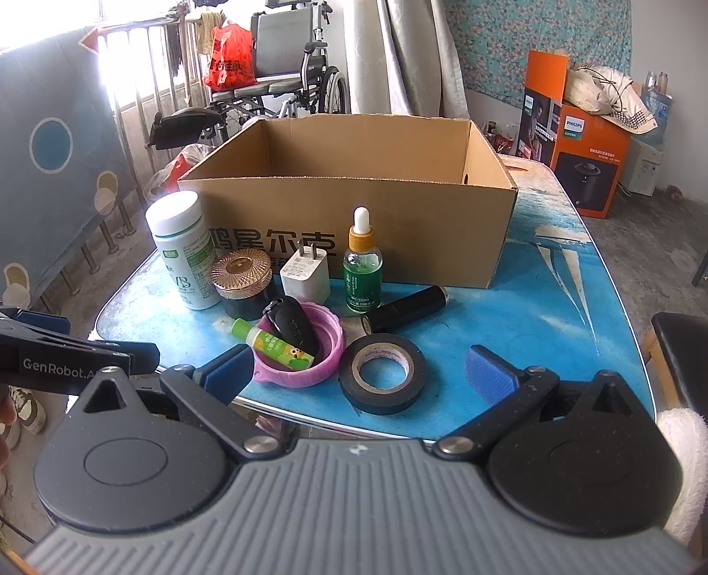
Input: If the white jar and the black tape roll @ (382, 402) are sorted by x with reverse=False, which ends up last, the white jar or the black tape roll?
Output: the black tape roll
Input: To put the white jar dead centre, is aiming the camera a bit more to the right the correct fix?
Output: no
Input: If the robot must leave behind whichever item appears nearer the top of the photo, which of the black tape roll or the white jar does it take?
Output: the black tape roll
